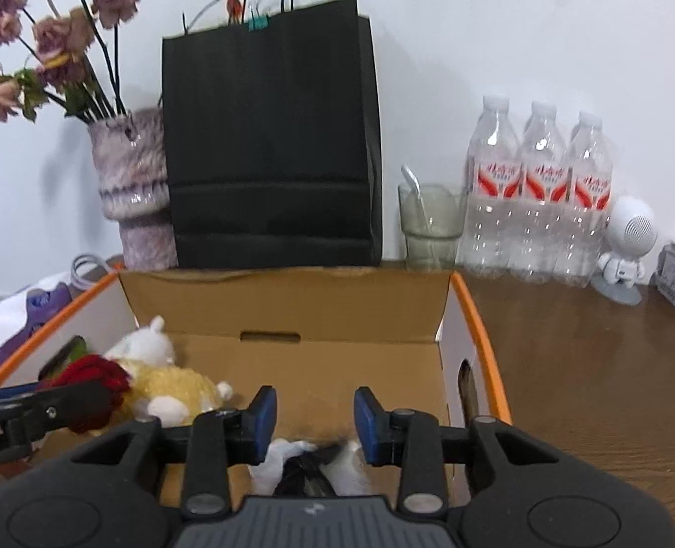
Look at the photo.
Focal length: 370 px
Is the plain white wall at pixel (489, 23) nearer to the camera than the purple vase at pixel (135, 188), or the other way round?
plain white wall

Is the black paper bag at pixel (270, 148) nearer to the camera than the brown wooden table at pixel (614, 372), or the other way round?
brown wooden table

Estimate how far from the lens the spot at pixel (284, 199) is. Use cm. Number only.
40.6

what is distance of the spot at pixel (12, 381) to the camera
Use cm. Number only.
19.0

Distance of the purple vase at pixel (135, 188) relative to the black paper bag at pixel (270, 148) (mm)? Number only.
204

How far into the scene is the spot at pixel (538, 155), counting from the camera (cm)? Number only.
37.9

